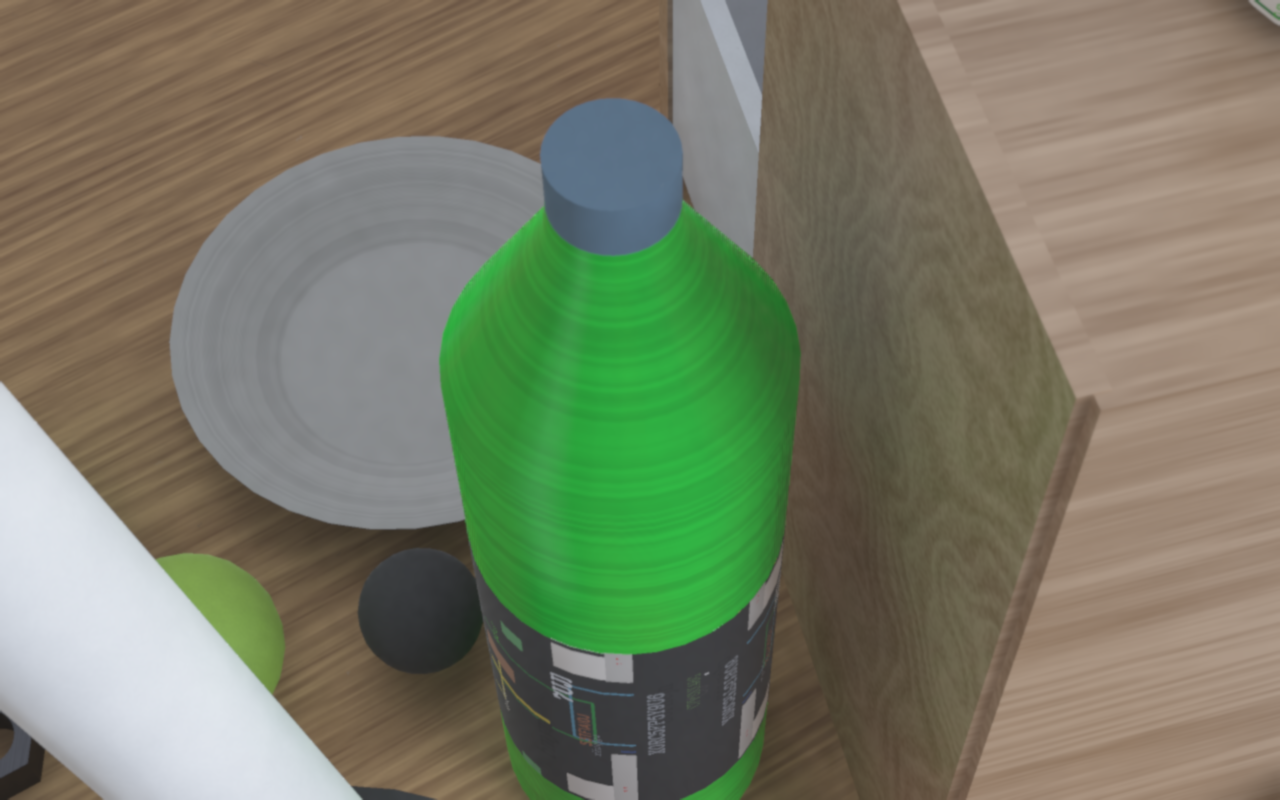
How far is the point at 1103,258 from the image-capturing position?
1.284ft

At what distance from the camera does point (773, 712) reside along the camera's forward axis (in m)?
0.69

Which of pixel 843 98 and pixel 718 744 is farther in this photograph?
pixel 718 744

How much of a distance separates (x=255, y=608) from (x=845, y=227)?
0.26m

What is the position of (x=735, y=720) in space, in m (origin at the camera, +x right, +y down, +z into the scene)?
(0.029, 0.096, 0.609)

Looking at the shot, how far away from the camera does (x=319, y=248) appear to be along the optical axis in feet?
2.58

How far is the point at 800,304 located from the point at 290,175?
0.909 feet

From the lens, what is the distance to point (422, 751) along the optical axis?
68.8 centimetres

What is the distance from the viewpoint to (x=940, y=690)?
53.0cm

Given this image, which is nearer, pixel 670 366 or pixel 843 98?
pixel 670 366

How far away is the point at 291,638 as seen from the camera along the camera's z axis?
2.330 feet

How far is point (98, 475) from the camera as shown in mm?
746

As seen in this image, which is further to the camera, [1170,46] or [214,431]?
[214,431]

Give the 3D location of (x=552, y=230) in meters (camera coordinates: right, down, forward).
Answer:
(-0.019, -0.036, 0.437)

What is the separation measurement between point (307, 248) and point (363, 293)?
1.14 inches

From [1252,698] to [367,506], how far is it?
31.7 cm

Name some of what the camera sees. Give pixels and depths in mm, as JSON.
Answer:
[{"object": "ball", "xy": [420, 611], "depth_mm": 670}]

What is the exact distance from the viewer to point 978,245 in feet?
1.35
